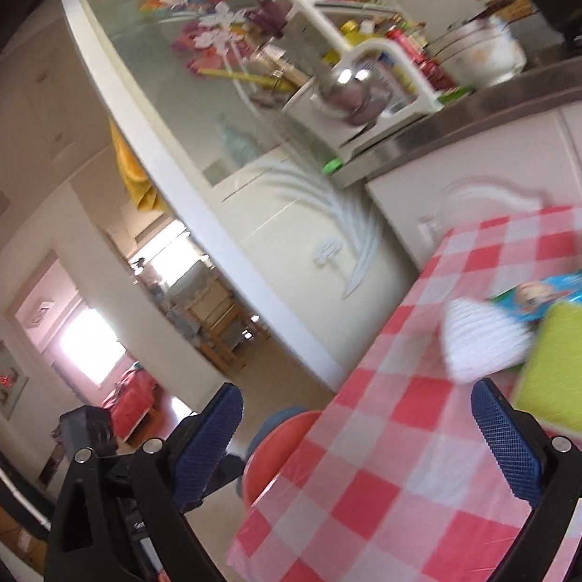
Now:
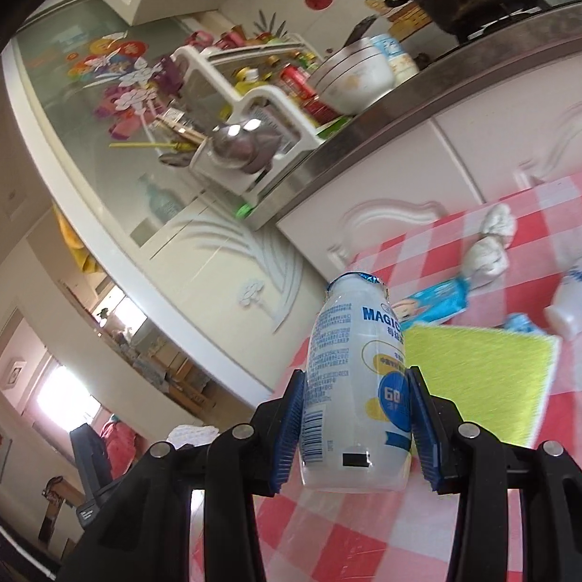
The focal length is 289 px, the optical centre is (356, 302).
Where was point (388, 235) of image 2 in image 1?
[489, 215]
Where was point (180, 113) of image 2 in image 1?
[281, 51]
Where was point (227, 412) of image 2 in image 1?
[261, 376]
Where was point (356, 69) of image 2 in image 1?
[486, 44]
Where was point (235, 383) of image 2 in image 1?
[299, 345]
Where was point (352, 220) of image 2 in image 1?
[453, 193]
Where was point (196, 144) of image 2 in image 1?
[296, 86]
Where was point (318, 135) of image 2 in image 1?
[437, 100]
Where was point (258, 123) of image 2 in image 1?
[369, 75]
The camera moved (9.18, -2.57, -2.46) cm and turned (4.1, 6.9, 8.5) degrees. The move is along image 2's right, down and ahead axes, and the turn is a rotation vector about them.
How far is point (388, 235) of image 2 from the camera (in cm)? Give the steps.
Same point in image 1: (489, 215)
Lens distortion: too large to triangulate
Estimated depth ~ 49.8 cm
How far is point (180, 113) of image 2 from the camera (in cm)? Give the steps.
Same point in image 1: (281, 51)
Lens distortion: too large to triangulate
Estimated depth ~ 36.1 cm
